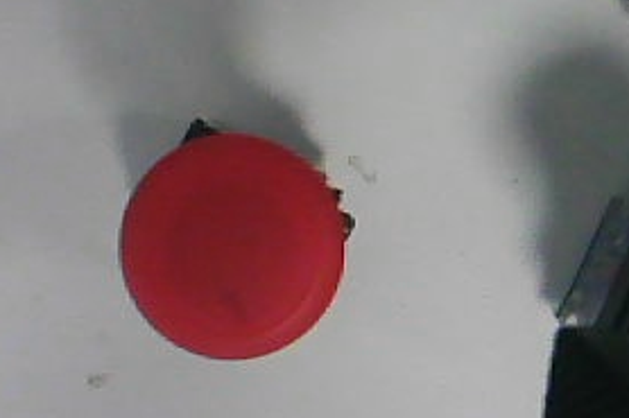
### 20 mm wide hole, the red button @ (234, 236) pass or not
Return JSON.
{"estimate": false}

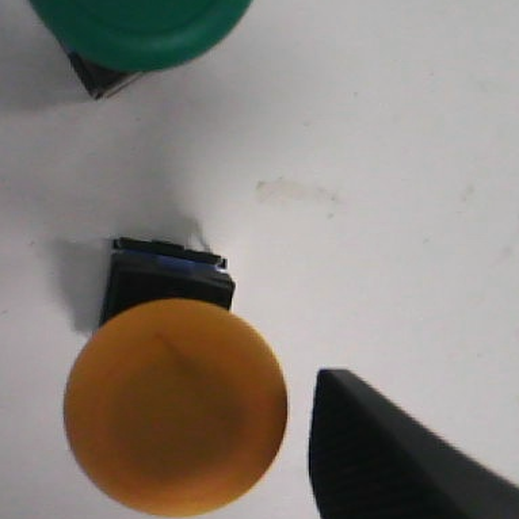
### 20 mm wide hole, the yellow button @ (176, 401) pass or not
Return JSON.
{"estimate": false}

